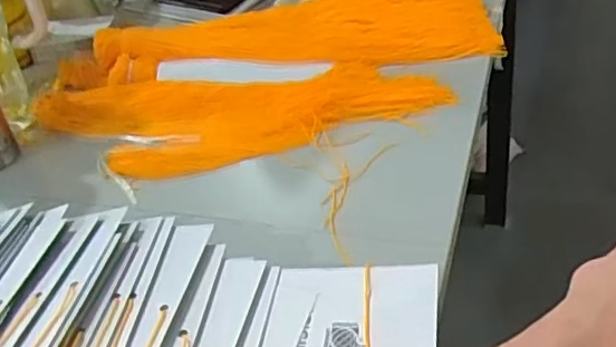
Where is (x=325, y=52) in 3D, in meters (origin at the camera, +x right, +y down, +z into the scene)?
(0.019, -0.134, 0.721)

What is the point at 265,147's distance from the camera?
2.063 feet

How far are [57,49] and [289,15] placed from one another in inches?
12.65

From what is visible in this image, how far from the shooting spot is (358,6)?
0.750 m

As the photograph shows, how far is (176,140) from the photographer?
650mm

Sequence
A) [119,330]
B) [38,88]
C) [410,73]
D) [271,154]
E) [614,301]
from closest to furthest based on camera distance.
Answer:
[614,301], [119,330], [271,154], [410,73], [38,88]

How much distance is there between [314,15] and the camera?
2.500ft

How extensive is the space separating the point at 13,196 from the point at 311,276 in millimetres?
342

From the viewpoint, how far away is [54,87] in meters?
0.796

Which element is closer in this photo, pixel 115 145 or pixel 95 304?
pixel 95 304

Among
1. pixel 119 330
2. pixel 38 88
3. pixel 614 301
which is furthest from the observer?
pixel 38 88

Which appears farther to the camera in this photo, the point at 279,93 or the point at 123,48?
the point at 123,48

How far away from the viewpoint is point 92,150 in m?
0.667

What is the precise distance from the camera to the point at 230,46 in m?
0.737

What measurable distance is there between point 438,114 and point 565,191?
3.965ft

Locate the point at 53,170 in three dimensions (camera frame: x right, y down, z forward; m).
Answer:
(-0.253, -0.003, 0.648)

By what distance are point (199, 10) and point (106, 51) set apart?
17.7 centimetres

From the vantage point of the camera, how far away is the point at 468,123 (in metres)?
0.629

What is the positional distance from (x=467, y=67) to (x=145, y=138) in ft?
1.123

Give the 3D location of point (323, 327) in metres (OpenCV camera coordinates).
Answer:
(0.009, 0.093, 0.397)

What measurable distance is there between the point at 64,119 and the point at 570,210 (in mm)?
1370

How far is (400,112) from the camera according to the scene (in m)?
0.634

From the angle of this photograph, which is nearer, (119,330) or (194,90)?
(119,330)
